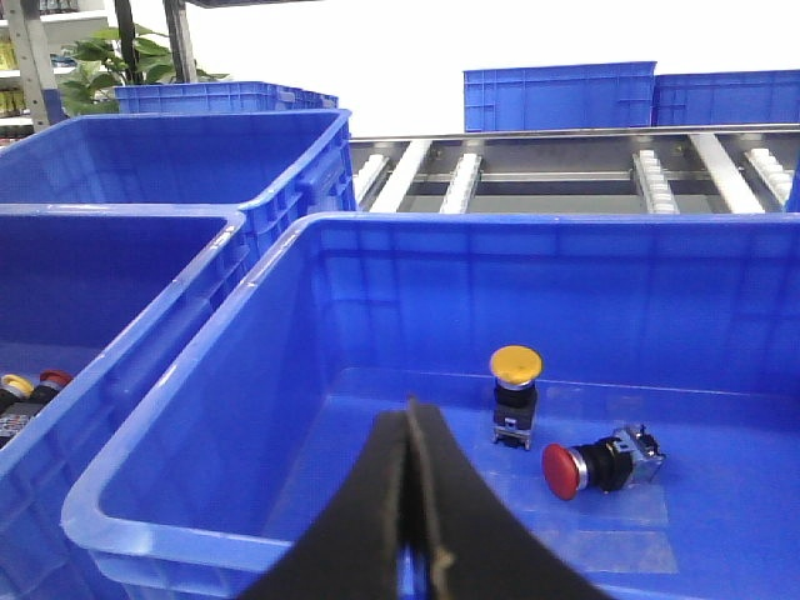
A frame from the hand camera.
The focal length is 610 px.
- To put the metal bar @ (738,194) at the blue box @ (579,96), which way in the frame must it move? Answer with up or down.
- Up
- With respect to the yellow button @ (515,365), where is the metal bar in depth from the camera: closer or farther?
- Farther
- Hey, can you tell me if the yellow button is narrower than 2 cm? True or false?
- False
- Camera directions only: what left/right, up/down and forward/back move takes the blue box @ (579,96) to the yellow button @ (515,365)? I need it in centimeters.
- 33.6 cm left, 49.8 cm down, 97.7 cm back
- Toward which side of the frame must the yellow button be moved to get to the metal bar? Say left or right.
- Right
